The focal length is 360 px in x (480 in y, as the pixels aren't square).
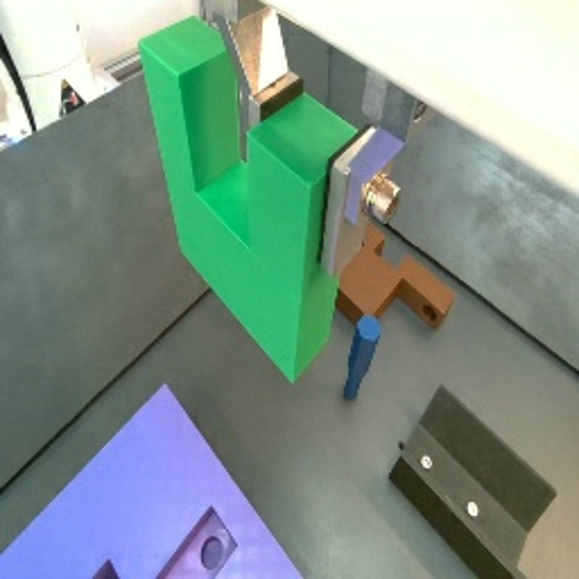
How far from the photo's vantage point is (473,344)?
0.439 m

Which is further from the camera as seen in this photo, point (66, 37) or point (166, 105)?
point (66, 37)

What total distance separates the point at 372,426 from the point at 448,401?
8.2 centimetres

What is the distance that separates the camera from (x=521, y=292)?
0.438 meters

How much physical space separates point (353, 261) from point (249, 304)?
0.939 ft

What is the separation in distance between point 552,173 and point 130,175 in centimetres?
41.8

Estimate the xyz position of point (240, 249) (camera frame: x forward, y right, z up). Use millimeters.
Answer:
(180, -21, 16)

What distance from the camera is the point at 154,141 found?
0.417 metres

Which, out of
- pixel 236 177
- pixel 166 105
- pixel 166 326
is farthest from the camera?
pixel 166 326

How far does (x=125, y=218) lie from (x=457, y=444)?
405 millimetres

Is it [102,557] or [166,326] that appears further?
[166,326]

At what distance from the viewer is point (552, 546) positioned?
334mm

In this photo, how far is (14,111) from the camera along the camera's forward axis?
48.7 centimetres

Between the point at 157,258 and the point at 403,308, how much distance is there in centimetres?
31.6

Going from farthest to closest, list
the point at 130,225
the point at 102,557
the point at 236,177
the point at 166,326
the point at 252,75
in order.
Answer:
the point at 166,326, the point at 130,225, the point at 102,557, the point at 236,177, the point at 252,75

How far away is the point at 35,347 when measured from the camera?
0.356 metres

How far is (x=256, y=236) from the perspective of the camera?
0.531 feet

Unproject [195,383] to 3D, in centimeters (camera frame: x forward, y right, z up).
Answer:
(40.8, -10.0, -7.9)

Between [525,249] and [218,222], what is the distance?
15.97 inches

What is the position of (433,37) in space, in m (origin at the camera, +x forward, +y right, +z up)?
(0.066, 0.028, 0.036)

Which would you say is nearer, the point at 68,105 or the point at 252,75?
the point at 252,75

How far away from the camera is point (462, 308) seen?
46.6cm

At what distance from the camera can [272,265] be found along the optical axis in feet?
0.535
